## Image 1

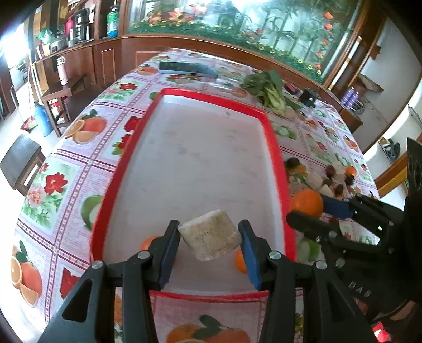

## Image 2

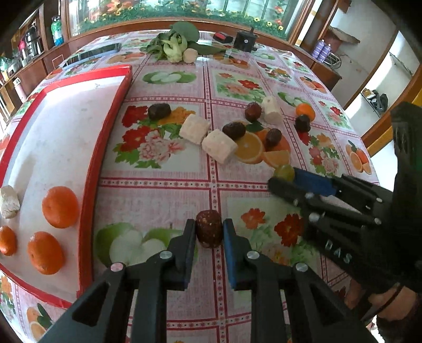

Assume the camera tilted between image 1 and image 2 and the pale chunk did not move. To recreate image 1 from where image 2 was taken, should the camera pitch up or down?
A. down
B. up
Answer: B
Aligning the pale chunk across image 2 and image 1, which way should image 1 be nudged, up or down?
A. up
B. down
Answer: A
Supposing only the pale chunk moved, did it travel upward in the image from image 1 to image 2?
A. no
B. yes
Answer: B
